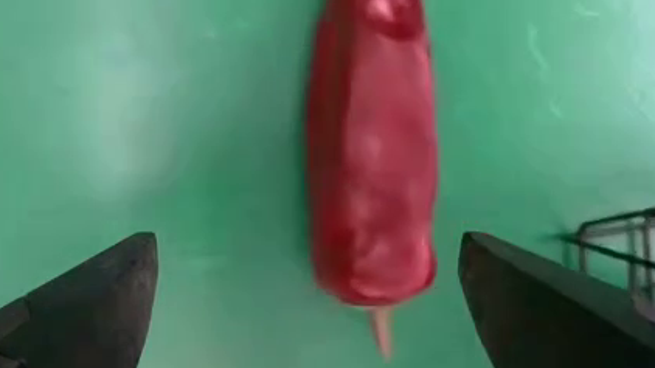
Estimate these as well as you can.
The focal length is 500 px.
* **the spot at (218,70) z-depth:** 18 cm.
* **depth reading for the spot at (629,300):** 8 cm.
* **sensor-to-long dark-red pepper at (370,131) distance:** 16 cm.
